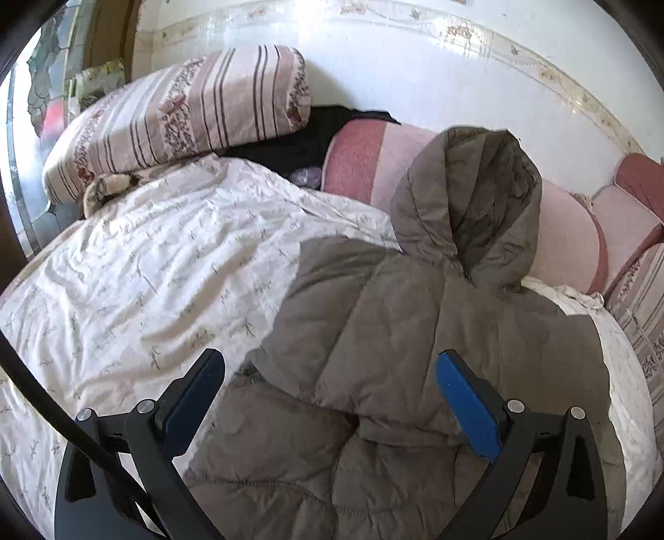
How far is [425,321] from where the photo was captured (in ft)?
0.664

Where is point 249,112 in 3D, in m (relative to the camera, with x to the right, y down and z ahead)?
(-0.157, -0.318, 0.402)

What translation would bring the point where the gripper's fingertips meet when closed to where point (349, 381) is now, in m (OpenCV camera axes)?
(0.013, 0.038, 0.038)

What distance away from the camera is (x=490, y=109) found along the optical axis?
0.505m

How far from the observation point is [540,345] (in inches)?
8.13

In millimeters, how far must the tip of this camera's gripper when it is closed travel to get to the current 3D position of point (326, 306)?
80

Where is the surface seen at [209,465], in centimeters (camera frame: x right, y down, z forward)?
(-8.2, 12.8, 12.5)

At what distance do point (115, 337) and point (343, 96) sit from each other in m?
0.751

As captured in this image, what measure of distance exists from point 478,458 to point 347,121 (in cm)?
63.9

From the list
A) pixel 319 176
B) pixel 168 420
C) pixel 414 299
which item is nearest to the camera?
pixel 168 420

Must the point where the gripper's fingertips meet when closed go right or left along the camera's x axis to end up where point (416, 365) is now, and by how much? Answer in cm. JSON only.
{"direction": "right", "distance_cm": 6.3}

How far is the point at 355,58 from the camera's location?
0.514 meters

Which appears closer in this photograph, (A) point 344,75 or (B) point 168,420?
(B) point 168,420

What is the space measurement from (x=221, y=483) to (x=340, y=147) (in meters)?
0.547

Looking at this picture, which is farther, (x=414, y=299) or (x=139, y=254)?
(x=139, y=254)

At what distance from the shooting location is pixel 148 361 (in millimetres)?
188

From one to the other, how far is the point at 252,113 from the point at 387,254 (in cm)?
38.6

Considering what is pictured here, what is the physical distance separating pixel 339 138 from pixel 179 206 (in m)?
0.354

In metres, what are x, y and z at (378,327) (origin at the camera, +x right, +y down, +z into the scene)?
(0.038, 0.039, 0.197)

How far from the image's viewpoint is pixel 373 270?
0.249 metres

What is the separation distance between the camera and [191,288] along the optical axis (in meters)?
0.276

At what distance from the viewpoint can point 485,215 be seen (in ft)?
1.239

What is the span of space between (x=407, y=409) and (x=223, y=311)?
21.4 cm

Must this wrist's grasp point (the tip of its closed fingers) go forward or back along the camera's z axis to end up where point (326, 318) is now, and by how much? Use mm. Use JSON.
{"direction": "forward", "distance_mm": 72}

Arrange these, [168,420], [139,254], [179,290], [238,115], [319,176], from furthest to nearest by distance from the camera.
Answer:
[319,176] → [238,115] → [139,254] → [179,290] → [168,420]

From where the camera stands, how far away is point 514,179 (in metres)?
0.341

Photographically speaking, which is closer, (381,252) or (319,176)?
(381,252)
